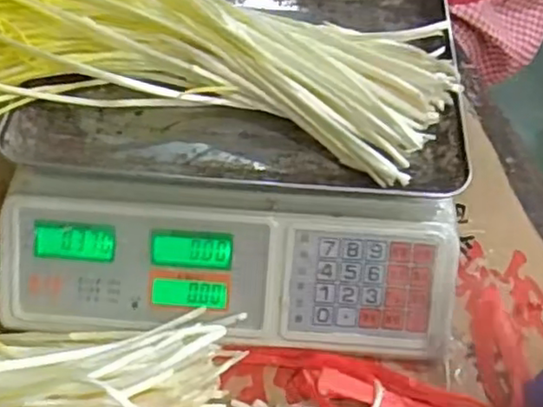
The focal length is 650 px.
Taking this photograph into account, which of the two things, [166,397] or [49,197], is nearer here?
[166,397]

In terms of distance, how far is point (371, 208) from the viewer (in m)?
0.460

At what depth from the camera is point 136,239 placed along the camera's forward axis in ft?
1.548

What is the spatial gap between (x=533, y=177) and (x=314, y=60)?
0.941 feet

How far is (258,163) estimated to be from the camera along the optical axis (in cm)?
45.3

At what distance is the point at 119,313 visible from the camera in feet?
1.567

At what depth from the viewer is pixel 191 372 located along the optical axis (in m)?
0.417

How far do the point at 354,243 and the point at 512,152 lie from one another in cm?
25.9

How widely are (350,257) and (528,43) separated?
53.1 cm

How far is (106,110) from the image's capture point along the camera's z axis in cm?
48.4

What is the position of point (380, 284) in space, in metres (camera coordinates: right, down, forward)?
(0.079, 0.058, 0.470)

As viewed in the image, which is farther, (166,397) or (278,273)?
(278,273)

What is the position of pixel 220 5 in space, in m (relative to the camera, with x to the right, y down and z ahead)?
(-0.037, -0.144, 0.466)

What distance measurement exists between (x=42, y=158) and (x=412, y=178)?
26.0 cm

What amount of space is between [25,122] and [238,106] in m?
0.154

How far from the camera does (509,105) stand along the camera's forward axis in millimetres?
1847

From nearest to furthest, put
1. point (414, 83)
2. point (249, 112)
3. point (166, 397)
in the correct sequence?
point (166, 397) < point (414, 83) < point (249, 112)

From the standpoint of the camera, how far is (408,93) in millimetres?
437

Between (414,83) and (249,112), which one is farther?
(249,112)

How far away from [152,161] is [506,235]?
31.3 cm

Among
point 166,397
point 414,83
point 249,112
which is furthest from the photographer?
point 249,112

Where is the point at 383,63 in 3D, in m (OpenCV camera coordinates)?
(0.078, -0.097, 0.447)

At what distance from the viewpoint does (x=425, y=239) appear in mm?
461
